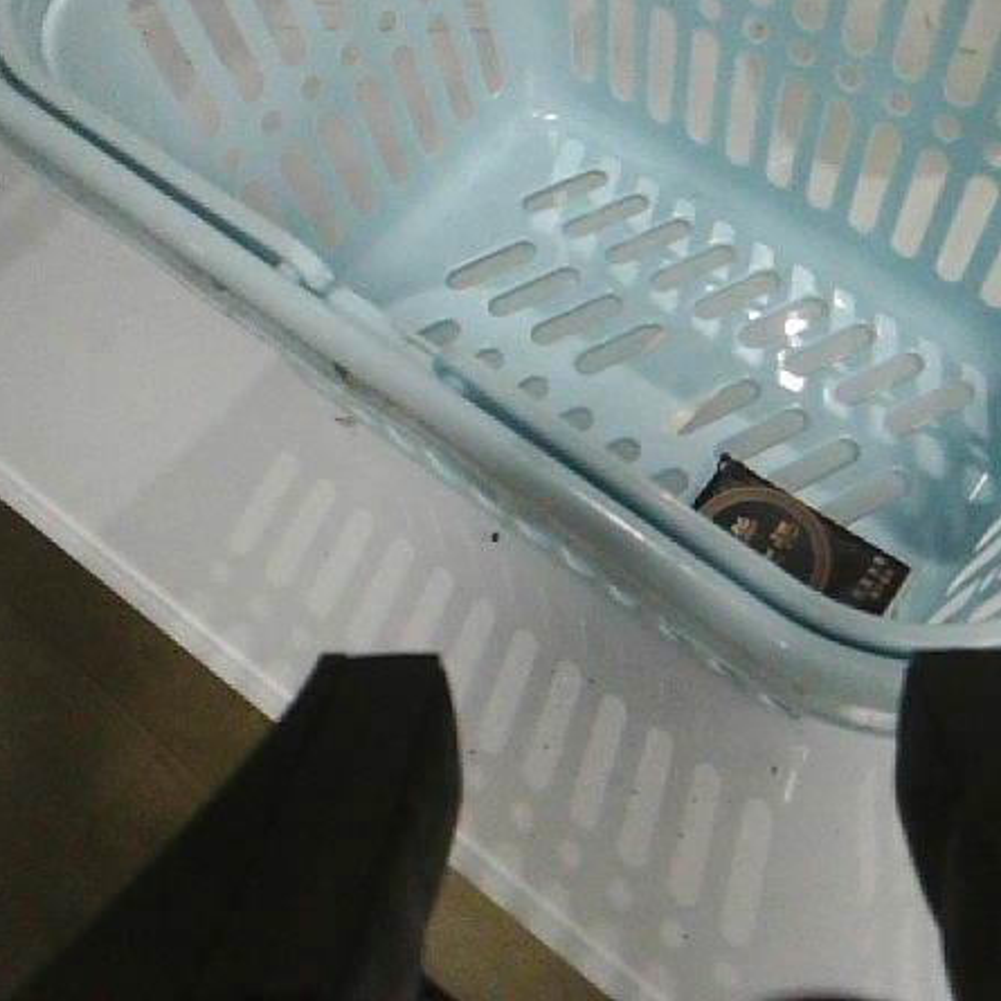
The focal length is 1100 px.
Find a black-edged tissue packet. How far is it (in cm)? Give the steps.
Pixel: (761, 516)
Edge pixels: (708, 483), (894, 597)
Size in pixels = sqrt((894 - 708)^2 + (597 - 483)^2) = 218 px
Actual size: about 7.1 cm
Depth = focal length * actual size / size in pixels = 1100 * 7.1 / 218 = 35.8 cm
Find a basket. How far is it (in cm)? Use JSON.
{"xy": [912, 219], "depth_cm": 40.7}
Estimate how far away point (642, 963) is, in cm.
34.4
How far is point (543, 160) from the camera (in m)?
0.472
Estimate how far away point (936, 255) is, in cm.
41.3
